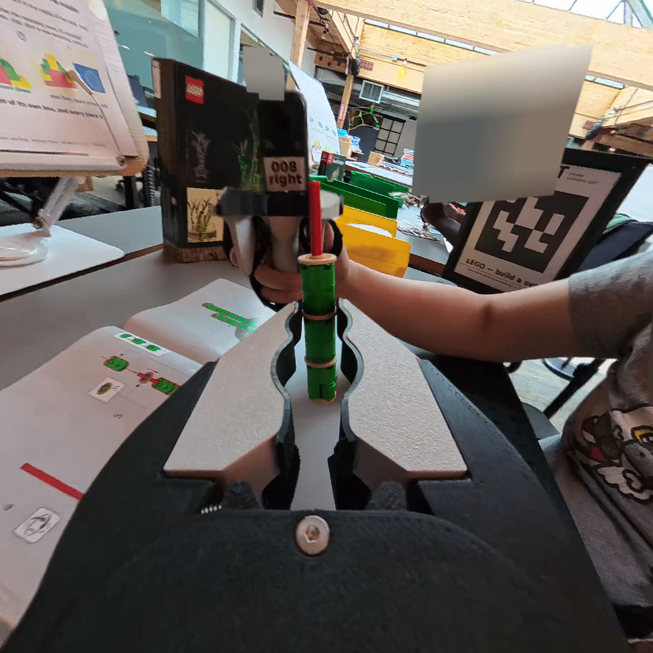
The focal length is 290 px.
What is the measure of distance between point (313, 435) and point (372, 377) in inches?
8.13

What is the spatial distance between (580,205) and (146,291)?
2.498 ft

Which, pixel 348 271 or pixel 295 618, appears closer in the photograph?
pixel 295 618

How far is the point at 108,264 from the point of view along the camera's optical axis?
435mm

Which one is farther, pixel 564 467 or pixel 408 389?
pixel 564 467

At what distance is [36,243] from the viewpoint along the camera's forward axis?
406mm

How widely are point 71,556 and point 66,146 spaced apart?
446 mm

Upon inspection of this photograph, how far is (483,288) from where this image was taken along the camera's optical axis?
72.8 cm

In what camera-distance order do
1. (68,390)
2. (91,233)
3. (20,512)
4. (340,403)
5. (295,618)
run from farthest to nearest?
(91,233) > (340,403) > (68,390) > (20,512) > (295,618)

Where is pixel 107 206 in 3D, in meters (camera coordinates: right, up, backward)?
(-1.836, 1.009, -2.438)

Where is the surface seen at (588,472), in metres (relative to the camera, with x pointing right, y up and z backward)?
(0.271, -0.152, -0.308)

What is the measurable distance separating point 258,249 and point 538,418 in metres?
0.60

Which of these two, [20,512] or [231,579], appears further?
[20,512]

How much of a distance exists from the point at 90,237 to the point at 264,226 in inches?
16.27

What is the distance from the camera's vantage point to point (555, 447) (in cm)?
36.6

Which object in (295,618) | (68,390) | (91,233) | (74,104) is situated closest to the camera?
(295,618)

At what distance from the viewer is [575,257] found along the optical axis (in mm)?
592

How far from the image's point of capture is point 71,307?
0.33 meters

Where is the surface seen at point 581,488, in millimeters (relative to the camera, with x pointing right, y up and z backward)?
(262, -166, -305)

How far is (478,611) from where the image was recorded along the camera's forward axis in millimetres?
42

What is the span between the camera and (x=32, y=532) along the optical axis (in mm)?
165

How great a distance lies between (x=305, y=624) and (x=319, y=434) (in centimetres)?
24.4

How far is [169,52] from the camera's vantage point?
4.45 m
